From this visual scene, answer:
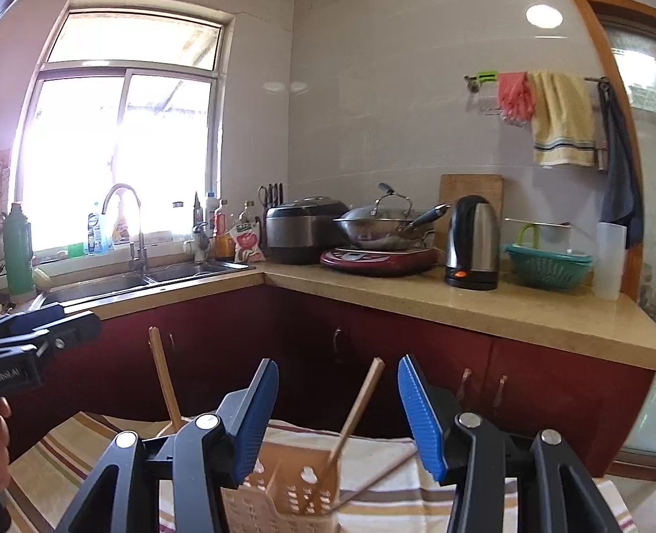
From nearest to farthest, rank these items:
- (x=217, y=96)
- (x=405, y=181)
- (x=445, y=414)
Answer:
1. (x=445, y=414)
2. (x=405, y=181)
3. (x=217, y=96)

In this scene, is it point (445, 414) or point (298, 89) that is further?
point (298, 89)

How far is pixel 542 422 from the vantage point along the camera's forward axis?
39.4 cm

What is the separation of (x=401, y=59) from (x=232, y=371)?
1468 mm

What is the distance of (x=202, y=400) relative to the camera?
771mm

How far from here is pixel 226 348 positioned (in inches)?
33.11

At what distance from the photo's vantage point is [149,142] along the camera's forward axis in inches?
45.71

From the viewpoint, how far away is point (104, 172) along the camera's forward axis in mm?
1003

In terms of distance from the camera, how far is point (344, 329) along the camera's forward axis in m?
0.728

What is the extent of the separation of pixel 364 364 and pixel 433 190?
2.473 feet

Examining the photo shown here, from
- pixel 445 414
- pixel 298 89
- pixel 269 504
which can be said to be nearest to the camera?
pixel 445 414

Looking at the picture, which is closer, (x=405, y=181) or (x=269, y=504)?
(x=269, y=504)

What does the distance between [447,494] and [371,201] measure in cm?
119.1

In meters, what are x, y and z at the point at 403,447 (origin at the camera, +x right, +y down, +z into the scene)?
(0.123, 0.296, 0.399)

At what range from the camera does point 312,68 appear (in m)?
1.451

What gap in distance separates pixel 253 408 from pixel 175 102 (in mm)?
1684

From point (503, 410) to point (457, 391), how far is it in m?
0.111

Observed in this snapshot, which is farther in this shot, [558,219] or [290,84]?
[290,84]

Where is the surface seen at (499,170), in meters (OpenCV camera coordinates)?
(0.616, -0.364, 0.881)

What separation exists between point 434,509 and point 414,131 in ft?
4.084

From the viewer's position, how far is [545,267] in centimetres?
60.0

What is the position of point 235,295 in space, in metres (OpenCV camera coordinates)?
(-0.285, 0.085, 0.863)

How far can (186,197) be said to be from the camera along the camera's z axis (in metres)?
1.322
